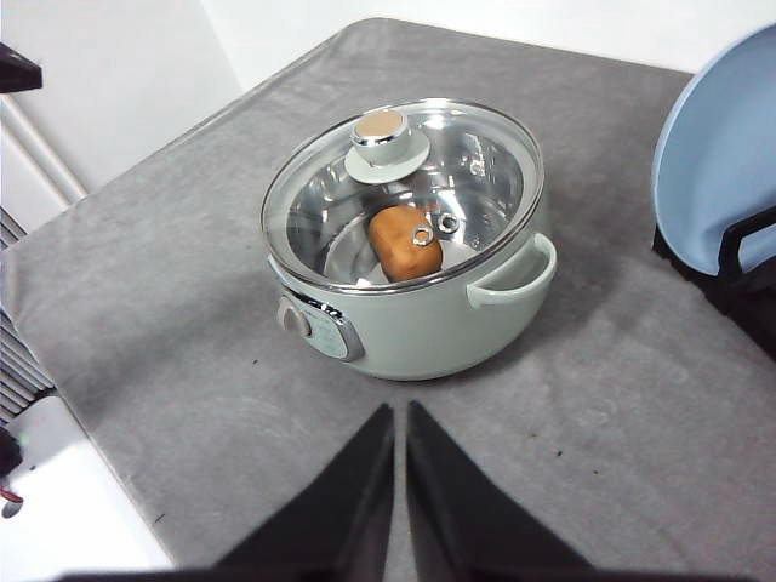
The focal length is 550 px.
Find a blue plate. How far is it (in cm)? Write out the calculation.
Position in the image: (715, 154)
Edge pixels: (714, 60), (714, 274)
Span in the image = 274 - 60 = 214 px
Actual span ~ 17.0 cm
Depth = focal length * actual span / span in the image = 550 * 17.0 / 214 = 43.7 cm
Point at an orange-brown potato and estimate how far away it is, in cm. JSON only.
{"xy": [405, 261], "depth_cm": 46.5}
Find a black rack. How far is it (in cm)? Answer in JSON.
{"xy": [742, 296], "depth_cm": 45.0}
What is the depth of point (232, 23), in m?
1.445
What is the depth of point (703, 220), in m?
0.463
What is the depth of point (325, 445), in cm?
46.9
